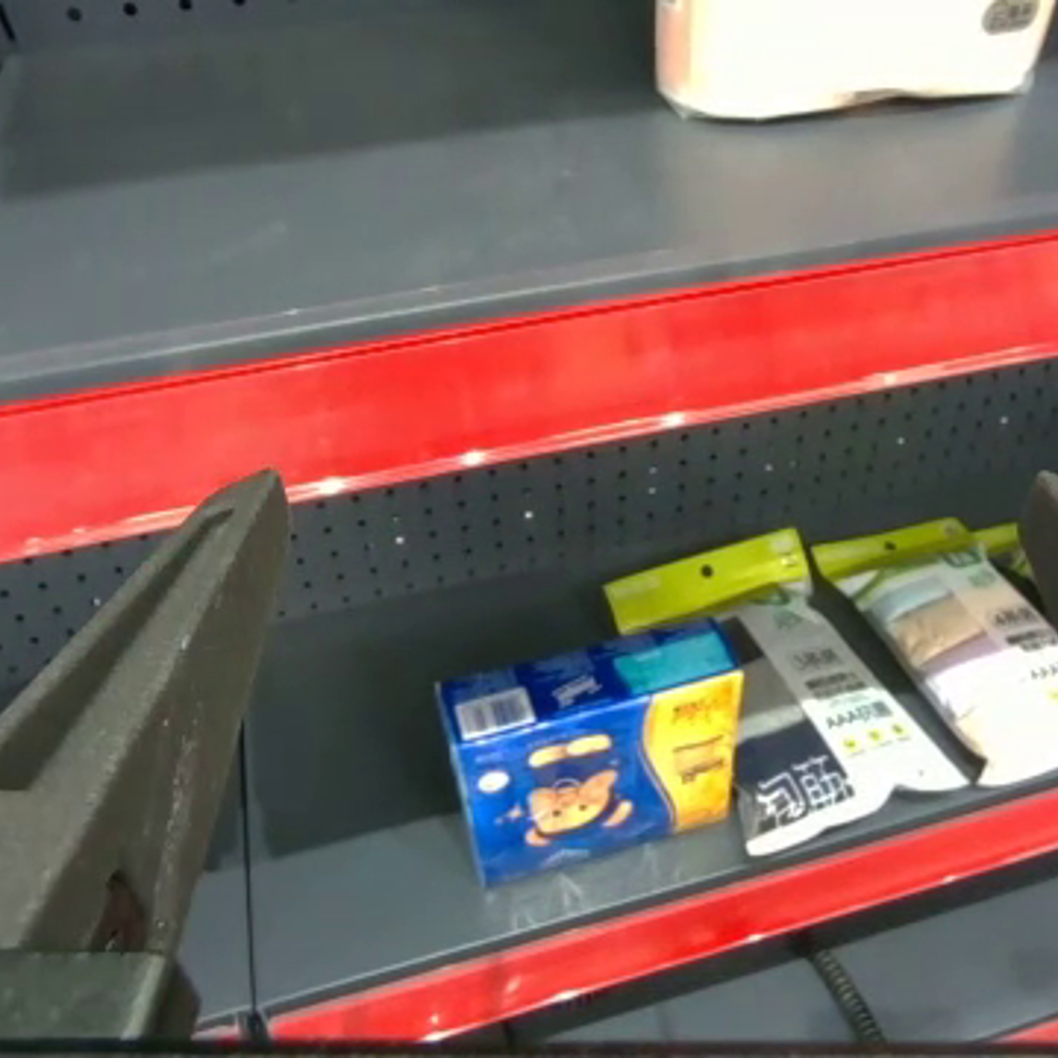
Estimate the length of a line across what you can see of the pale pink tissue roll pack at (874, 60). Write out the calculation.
Actual size ~ 15.0 cm
Opposite edges: (659, 60), (1035, 60)
Size in the image = 1035 - 659 = 376 px
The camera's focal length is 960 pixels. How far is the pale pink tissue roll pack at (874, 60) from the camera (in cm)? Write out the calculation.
Distance from the camera = focal length * actual size / size in the image = 960 * 15.0 / 376 = 38.3 cm
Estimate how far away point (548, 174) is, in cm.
33.9
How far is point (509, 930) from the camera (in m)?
0.565
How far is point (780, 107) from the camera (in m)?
0.368
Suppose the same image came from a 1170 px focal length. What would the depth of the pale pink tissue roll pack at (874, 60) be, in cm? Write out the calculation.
Distance from the camera = focal length * actual size / size in the image = 1170 * 15.0 / 376 = 46.7 cm
